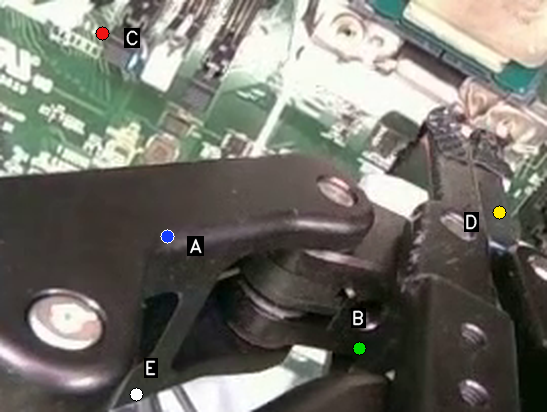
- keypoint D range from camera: 14.0 cm
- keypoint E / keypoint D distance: 7.3 cm
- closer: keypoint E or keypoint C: Keypoint E
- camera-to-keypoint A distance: 9.0 cm
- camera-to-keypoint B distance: 10.5 cm
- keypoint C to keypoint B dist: 13.2 cm
